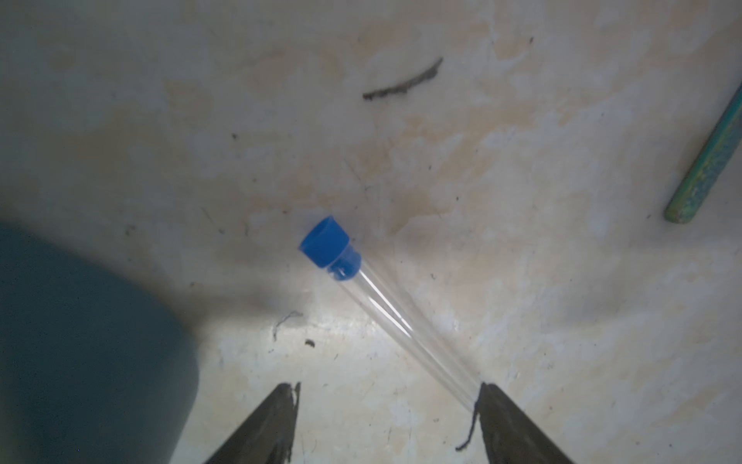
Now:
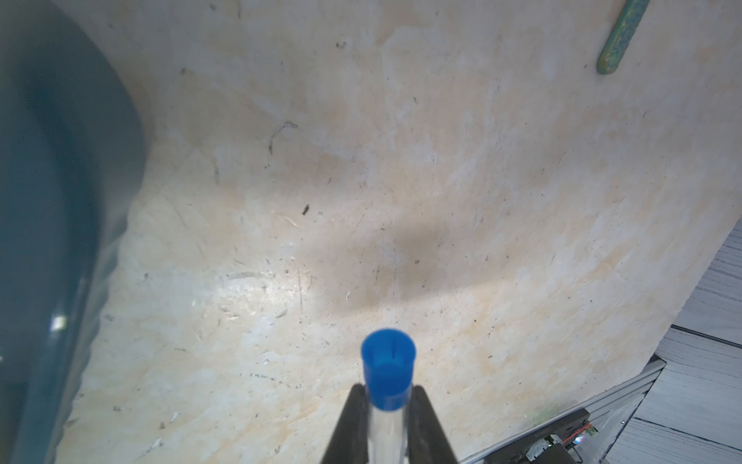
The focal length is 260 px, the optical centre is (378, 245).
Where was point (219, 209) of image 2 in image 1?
[223, 390]
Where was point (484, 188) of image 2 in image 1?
[519, 346]
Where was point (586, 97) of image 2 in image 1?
[652, 245]
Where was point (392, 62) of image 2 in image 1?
[406, 246]
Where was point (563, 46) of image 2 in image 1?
[617, 203]
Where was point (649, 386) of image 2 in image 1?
out of view
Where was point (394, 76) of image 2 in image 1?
[408, 258]
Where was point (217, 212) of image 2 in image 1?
[221, 393]
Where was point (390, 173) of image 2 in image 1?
[404, 343]
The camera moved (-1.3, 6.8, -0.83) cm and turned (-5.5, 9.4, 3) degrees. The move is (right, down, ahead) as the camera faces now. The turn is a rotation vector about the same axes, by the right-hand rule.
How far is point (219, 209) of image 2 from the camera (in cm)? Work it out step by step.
Match in image 1: (223, 390)
Lens distortion: small, but non-square pixels can throw off triangulation
Depth ≈ 11.5 cm
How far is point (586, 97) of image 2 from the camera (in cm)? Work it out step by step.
Match in image 1: (652, 245)
Lens distortion: small, but non-square pixels can throw off triangulation
Depth ≈ 16.7 cm
